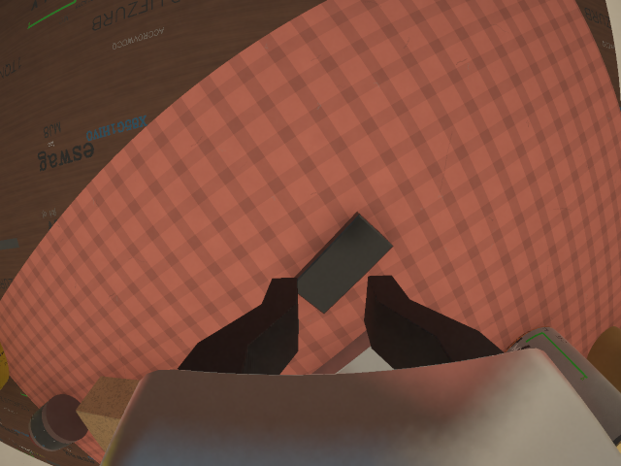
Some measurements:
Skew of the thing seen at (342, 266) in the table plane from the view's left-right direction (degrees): 48
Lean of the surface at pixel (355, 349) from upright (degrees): 0
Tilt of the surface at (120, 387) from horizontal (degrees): 90
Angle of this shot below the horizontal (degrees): 73
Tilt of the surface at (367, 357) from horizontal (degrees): 1
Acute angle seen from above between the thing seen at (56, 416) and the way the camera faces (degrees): 54
